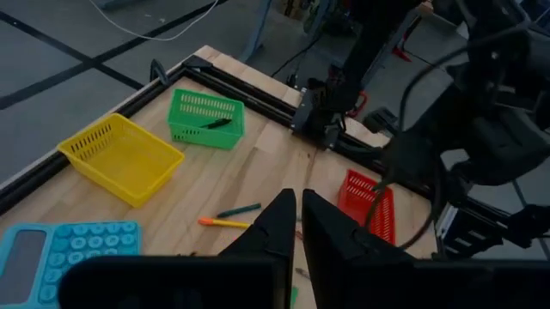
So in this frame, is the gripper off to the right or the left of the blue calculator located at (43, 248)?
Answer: Right
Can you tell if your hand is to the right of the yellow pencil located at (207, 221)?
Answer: Yes
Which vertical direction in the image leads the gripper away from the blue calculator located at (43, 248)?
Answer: Up
